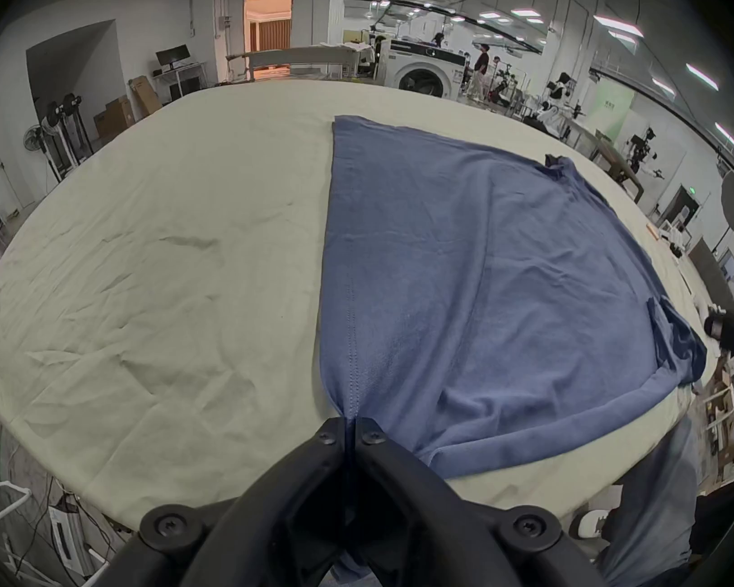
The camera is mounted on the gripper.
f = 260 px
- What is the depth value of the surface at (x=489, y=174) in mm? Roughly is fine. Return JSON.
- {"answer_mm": 329}
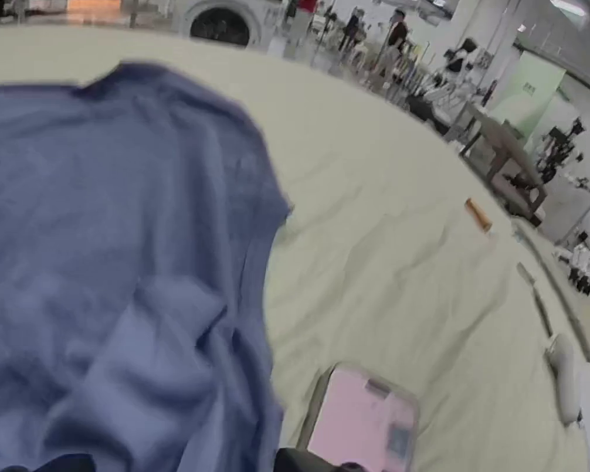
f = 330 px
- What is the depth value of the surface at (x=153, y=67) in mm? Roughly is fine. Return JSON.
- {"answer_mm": 395}
